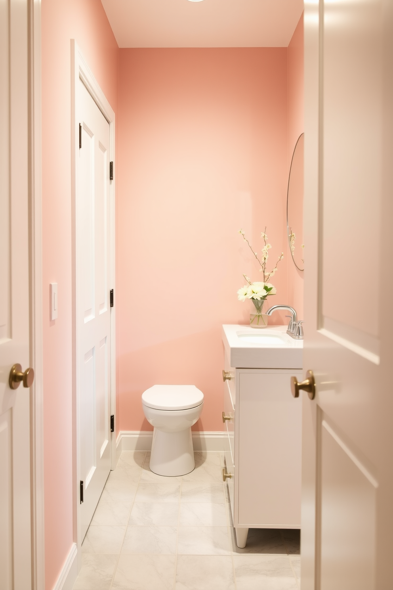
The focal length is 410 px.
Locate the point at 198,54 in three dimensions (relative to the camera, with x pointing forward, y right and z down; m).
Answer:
(2.65, 0.01, -1.54)

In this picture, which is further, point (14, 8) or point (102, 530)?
point (102, 530)

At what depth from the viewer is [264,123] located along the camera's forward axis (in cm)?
268

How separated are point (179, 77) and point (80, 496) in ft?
8.07

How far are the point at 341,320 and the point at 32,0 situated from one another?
110 cm

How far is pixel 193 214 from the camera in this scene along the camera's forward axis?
2.71 m

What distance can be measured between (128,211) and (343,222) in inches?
82.6

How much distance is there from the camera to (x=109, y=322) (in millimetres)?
2475

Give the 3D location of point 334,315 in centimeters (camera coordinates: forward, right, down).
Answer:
(83, 28, 4)

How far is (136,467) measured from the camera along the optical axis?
2.55 m

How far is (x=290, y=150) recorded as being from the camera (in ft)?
8.46

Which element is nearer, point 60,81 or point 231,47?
point 60,81

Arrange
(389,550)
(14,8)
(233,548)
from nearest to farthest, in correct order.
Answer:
1. (389,550)
2. (14,8)
3. (233,548)

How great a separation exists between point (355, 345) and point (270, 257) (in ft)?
6.70

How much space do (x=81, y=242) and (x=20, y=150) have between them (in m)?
0.77

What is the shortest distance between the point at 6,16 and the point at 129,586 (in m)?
1.86

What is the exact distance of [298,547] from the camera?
6.07 feet

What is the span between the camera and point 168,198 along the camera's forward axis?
2.70m

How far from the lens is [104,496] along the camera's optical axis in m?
2.22

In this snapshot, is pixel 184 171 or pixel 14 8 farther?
pixel 184 171

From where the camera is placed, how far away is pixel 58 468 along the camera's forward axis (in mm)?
1479

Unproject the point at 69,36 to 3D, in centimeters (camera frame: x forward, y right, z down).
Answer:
(159, -49, -100)

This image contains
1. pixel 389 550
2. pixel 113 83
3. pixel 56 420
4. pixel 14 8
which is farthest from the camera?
pixel 113 83
